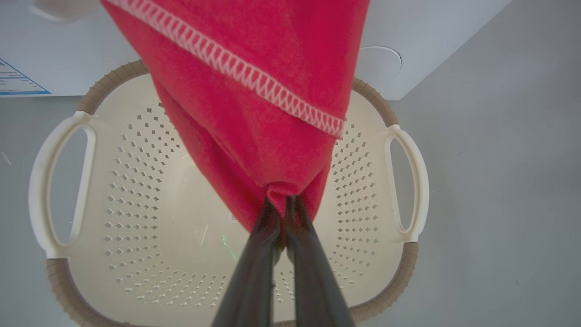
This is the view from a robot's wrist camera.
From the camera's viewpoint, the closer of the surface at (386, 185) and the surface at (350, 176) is the surface at (386, 185).
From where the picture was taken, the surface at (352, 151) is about 8.6 in away.
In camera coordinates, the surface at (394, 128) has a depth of 7.0 in.
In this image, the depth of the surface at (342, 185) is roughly 9.1 in.
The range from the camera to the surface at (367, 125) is 7.9 in.
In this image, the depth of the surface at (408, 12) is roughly 8.6 in.
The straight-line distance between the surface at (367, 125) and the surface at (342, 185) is 2.6 in.
